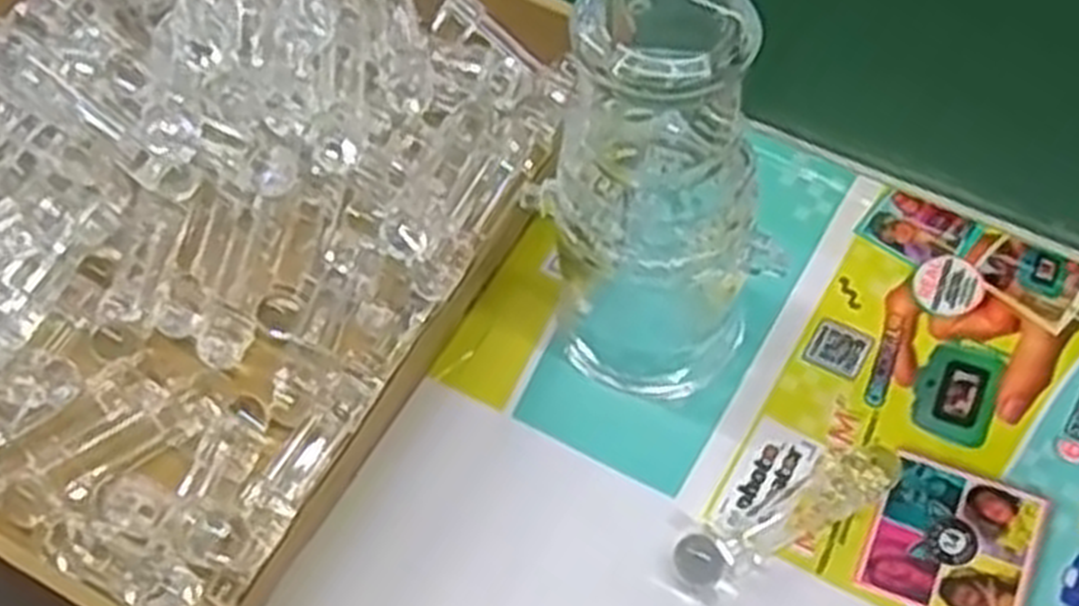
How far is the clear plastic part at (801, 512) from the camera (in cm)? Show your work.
Edge pixels: (675, 576), (895, 452)
True size ≈ 9.6 cm
Apparent size = √((895 − 675)² + (576 − 452)²) = 253 px
Focal length ≈ 1120 px
Depth = focal length × true size ÷ apparent size = 1120 × 9.6 ÷ 253 = 42.5 cm
